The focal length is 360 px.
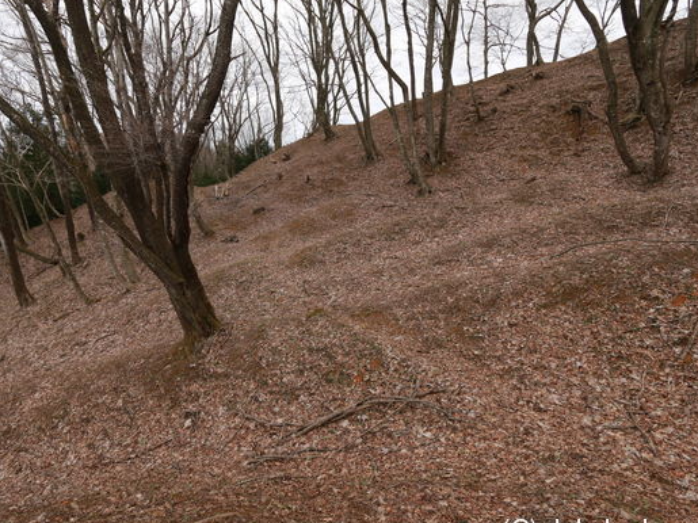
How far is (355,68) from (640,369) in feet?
40.5

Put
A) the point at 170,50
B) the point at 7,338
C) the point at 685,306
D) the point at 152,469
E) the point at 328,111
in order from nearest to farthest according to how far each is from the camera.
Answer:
the point at 152,469
the point at 685,306
the point at 170,50
the point at 7,338
the point at 328,111

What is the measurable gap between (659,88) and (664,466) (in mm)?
7422

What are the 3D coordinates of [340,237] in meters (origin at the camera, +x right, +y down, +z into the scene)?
(-0.27, -0.65, 9.93)

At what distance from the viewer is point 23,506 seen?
3327mm

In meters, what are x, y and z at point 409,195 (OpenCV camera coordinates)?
(1.89, -2.09, 11.69)

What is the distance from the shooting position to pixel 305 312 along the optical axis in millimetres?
6423

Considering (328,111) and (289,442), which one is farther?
(328,111)

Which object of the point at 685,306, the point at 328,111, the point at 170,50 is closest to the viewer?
the point at 685,306

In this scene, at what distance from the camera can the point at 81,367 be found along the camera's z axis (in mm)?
6274

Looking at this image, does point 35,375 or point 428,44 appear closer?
point 35,375

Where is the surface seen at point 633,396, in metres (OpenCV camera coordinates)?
(2.79, 1.34, 3.74)

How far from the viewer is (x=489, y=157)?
12169 millimetres

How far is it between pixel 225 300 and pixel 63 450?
12.7ft

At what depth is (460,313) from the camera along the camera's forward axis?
219 inches

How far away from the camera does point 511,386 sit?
13.7 ft

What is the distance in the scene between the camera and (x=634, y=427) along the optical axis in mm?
3369

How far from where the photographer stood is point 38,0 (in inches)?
151

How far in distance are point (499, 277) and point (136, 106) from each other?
6.17 metres

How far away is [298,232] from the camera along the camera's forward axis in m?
11.4

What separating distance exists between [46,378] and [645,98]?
41.5ft

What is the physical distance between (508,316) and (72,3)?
6.75m

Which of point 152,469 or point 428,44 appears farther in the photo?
point 428,44
